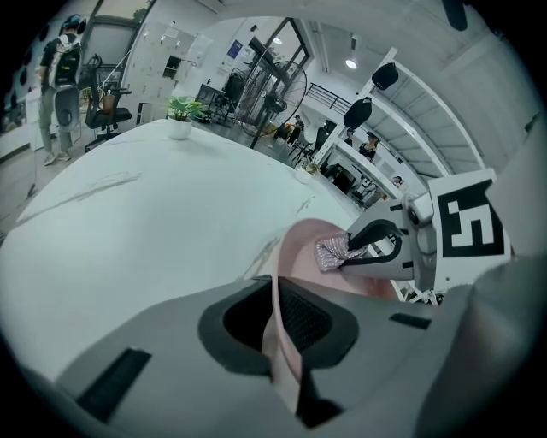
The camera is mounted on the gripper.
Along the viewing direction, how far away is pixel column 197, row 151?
Around 226 millimeters
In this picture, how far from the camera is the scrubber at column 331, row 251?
Around 164 millimeters
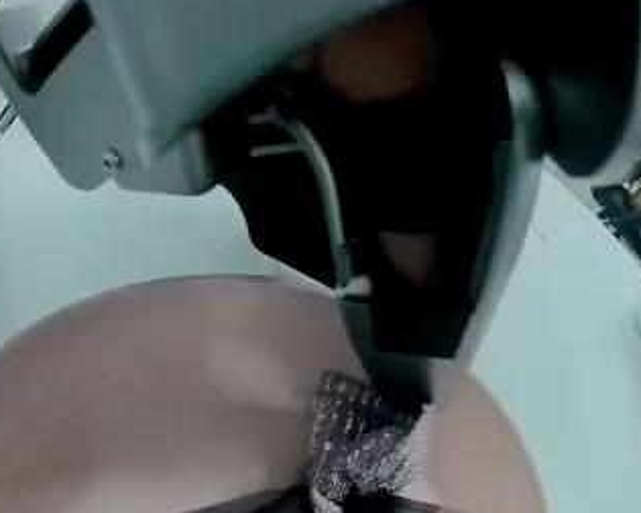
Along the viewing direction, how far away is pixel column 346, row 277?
Around 75 millimeters
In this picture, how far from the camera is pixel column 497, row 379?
Around 144 millimeters
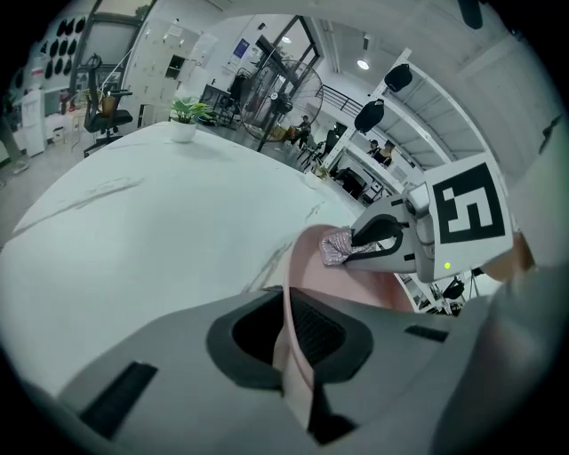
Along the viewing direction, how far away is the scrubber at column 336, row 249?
Around 179 millimeters
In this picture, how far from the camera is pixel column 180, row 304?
Around 71 millimeters
